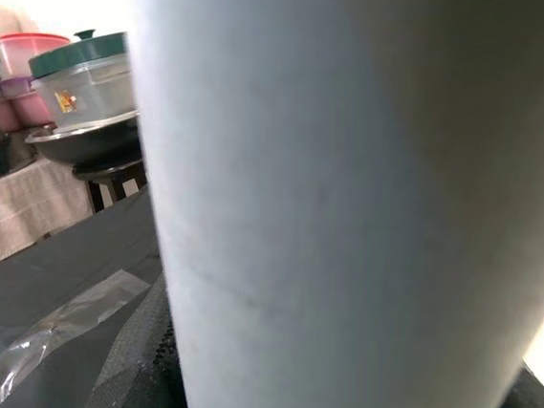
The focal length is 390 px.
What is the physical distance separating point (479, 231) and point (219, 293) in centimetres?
3.5

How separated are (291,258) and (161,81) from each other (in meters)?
0.027

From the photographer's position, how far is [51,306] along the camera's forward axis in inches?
14.46

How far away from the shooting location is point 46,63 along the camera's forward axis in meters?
0.829

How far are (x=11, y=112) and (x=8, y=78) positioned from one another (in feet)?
0.286

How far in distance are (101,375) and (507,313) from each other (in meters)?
0.064

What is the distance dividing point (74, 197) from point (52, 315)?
851 mm

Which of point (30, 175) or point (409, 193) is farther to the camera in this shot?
point (30, 175)

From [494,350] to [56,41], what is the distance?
47.29 inches

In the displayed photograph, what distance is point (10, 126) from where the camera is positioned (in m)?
0.986

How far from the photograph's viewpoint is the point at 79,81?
82.8 cm

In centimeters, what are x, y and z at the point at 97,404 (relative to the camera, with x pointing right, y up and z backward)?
(-2.8, -3.2, -6.0)

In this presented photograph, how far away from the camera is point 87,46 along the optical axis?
2.635 feet

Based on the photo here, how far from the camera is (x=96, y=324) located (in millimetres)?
332

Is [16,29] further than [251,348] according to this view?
Yes

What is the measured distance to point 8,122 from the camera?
0.981m

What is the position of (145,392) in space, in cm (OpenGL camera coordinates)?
(-2.1, -3.1, -6.2)

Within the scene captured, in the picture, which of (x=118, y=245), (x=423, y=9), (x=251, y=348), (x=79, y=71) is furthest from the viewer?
(x=79, y=71)

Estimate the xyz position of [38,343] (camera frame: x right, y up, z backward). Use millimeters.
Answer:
(-198, -118, -320)

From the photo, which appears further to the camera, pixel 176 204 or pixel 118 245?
pixel 118 245

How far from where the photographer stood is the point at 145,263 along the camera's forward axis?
415 millimetres

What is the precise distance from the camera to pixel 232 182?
47 millimetres

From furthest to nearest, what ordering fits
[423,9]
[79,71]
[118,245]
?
1. [79,71]
2. [118,245]
3. [423,9]
